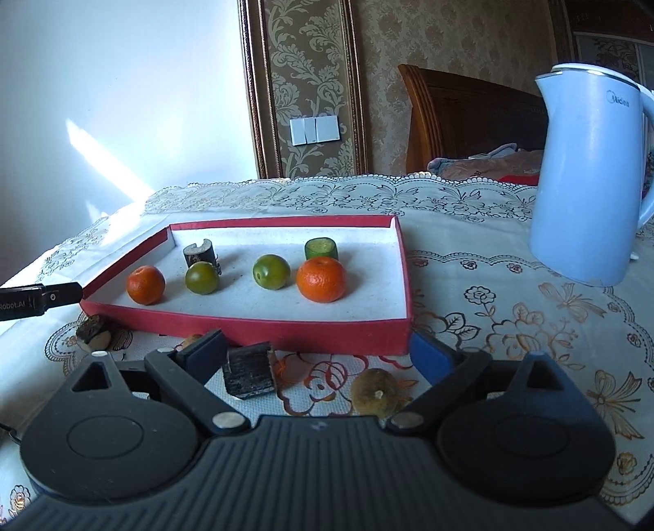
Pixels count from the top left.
Estimate the distance from the camera to the red tray at x=245, y=327.
[A] 203 mm [B] 106 mm
=> A
Estimate the distance from the camera to point x=188, y=219.
[A] 321 mm [B] 507 mm
=> B
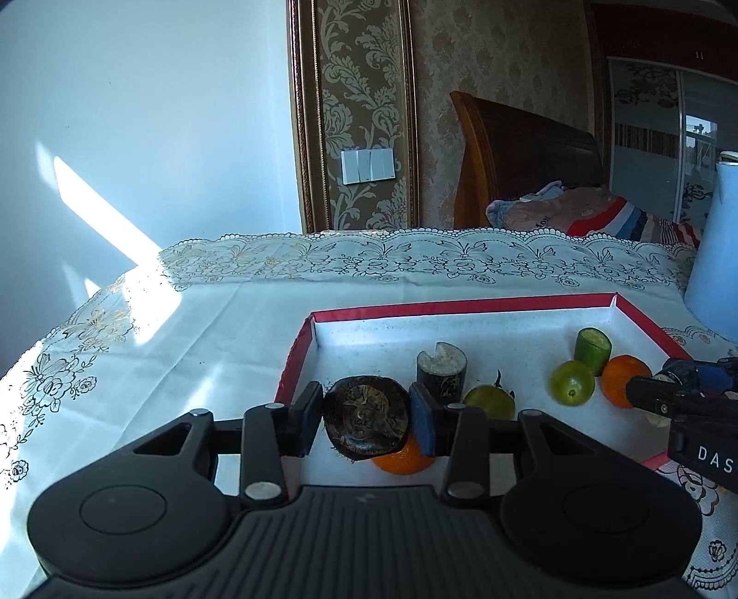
Estimate the distance from the camera to the orange at x=402, y=460.
[A] 170 mm [B] 28 mm [C] 51 mm [D] 93 mm
=> A
Estimate the distance from the camera to the dark round fruit at x=366, y=420.
[A] 131 mm [B] 70 mm
=> A
